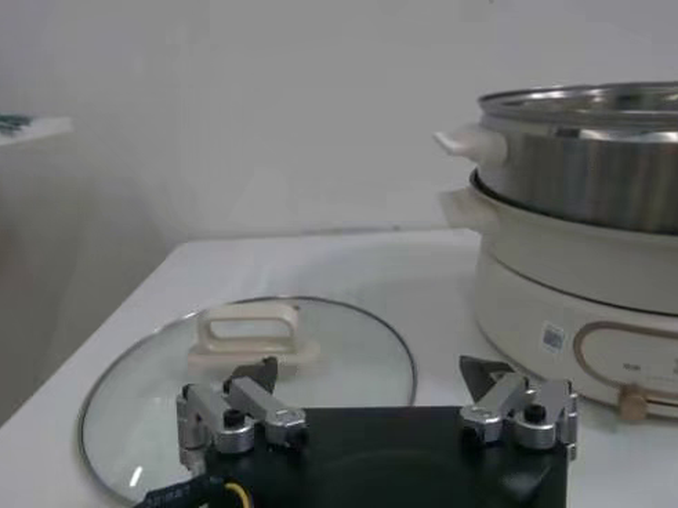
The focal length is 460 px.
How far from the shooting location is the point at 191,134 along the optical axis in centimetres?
68.4

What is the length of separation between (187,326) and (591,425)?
0.390 meters

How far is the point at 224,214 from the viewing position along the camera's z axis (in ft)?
2.404

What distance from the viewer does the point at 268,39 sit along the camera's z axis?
2.061 ft

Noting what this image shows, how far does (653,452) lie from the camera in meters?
0.304

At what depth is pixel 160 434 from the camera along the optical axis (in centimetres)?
34.8

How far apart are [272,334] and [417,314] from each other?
16.8cm

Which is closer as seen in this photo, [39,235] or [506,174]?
[506,174]

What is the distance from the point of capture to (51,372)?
2.790 feet

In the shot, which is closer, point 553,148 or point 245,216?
point 553,148

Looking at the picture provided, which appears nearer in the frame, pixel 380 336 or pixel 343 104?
pixel 380 336

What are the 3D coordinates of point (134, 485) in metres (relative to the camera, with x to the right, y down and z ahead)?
(-0.139, 0.157, 0.306)

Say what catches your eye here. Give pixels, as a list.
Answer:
- glass cover (314, 359)

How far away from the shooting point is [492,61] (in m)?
0.630

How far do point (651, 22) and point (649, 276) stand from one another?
512mm

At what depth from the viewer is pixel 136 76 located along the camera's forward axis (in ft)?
2.146

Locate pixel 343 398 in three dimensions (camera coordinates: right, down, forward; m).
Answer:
(0.004, 0.119, 0.374)

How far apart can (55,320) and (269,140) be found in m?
0.513
